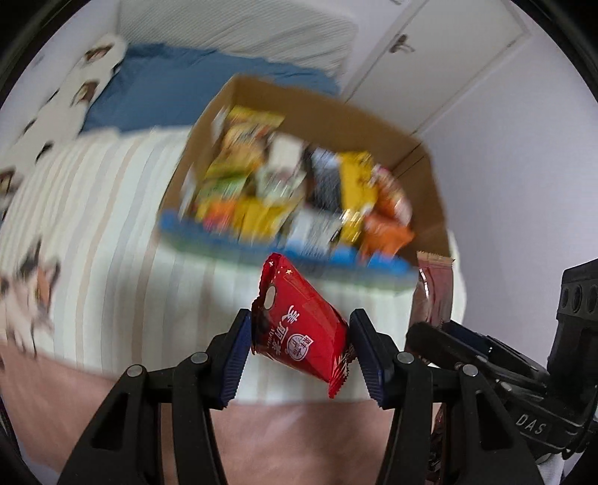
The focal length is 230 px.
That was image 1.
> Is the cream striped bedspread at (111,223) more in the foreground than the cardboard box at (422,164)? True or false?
true
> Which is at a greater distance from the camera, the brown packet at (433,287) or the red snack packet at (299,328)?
the brown packet
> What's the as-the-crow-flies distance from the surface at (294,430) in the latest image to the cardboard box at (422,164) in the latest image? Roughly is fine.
17 inches
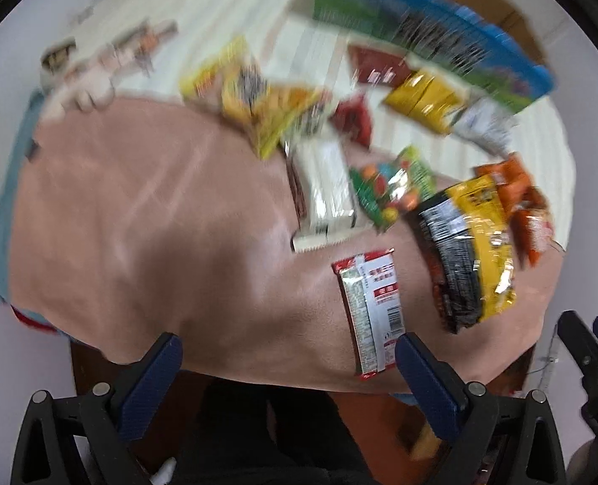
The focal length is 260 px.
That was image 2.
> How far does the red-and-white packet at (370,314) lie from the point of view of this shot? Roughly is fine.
9 inches
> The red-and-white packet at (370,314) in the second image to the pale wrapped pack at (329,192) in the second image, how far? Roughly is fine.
5 inches
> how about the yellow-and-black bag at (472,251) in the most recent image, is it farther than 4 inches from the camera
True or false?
true
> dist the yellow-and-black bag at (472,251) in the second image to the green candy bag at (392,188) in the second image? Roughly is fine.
4 inches
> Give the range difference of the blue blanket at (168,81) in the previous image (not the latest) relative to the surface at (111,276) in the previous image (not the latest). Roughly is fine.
19 inches
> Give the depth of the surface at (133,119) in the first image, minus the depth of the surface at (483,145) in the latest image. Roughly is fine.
14 inches
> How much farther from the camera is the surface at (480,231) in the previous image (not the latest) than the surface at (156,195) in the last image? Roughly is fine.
42 inches
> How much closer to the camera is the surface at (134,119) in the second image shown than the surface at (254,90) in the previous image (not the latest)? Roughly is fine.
2 inches
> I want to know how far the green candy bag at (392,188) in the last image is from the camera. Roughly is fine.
9 inches
